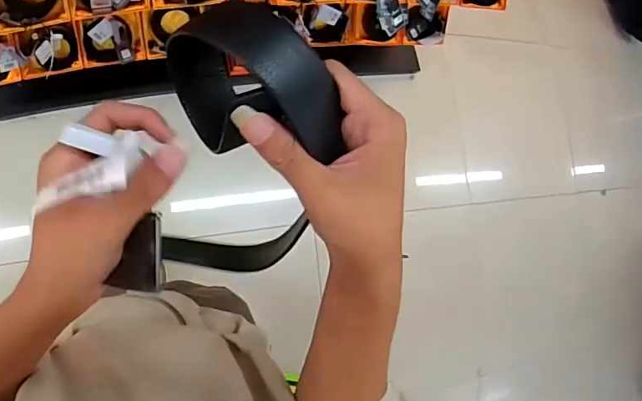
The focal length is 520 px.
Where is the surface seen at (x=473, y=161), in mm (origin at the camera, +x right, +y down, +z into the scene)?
(567, -150, 1837)

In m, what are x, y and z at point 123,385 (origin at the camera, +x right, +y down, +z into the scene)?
(-0.152, 0.148, 0.369)

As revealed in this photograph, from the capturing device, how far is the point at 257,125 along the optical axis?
257 millimetres

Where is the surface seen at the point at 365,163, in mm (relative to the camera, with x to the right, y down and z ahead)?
(25, -20, 279)

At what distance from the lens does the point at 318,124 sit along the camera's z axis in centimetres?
27.0

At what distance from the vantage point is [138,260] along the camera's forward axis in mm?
270

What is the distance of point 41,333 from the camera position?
0.277 meters

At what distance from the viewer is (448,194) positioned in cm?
185.0

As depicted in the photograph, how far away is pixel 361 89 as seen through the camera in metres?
0.270

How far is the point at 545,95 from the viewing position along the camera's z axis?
1.920 metres

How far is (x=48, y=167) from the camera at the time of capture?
0.830 feet

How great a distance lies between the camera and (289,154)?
266 mm
